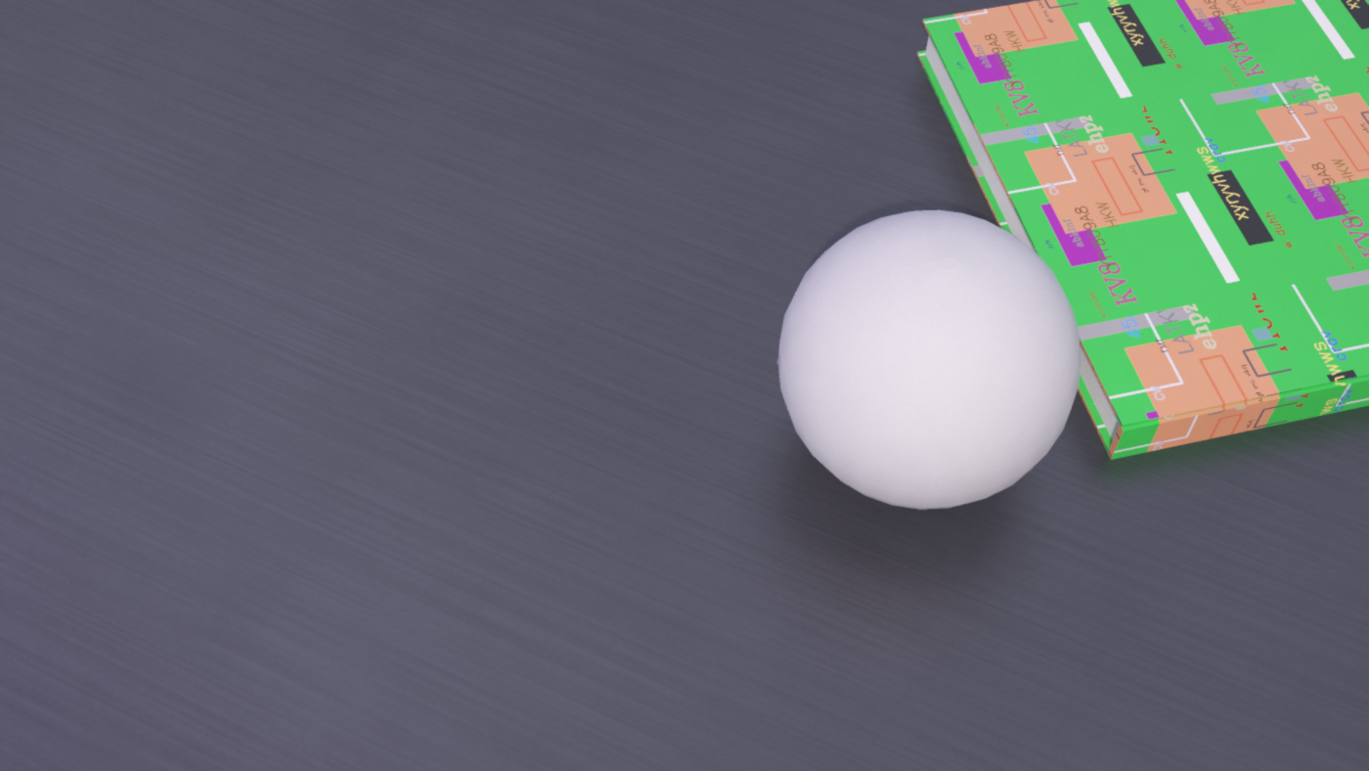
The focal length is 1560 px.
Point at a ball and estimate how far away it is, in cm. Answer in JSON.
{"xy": [929, 359], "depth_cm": 31.6}
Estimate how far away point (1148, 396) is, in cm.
36.9
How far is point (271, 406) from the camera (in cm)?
38.1
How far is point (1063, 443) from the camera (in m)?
0.377
